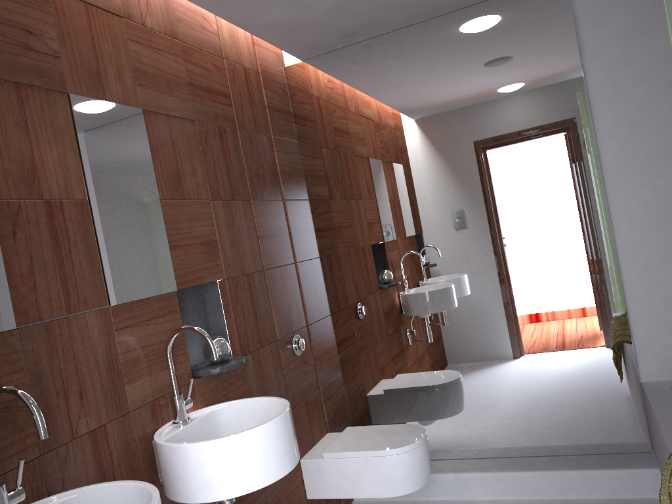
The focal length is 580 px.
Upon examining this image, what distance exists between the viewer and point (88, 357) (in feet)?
5.28

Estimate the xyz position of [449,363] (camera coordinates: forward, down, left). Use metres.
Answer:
(2.94, 0.56, -0.57)

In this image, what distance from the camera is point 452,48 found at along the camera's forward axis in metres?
2.81

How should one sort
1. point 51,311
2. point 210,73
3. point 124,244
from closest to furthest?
point 51,311, point 124,244, point 210,73

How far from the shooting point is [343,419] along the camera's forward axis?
10.1ft

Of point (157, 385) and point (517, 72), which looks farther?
point (517, 72)

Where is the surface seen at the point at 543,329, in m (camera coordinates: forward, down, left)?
(2.76, 0.37, -0.98)

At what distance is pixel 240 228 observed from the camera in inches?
97.1

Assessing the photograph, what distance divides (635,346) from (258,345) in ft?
5.57

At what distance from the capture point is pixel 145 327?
1835mm

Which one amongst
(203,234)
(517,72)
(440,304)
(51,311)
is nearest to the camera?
(51,311)

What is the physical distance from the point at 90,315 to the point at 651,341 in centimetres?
234

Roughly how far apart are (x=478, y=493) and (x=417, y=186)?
1513 millimetres

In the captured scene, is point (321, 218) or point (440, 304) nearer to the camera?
point (440, 304)

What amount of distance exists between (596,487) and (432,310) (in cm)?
107

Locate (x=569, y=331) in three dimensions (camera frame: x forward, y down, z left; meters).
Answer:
(2.72, 0.37, -1.09)

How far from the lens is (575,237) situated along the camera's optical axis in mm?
2677

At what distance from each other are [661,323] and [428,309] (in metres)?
1.05

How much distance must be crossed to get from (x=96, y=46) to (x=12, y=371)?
3.42ft

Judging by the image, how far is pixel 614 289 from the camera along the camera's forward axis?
2637 mm

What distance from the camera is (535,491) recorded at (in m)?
2.68

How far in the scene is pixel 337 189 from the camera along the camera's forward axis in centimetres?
309

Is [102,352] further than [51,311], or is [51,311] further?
[102,352]
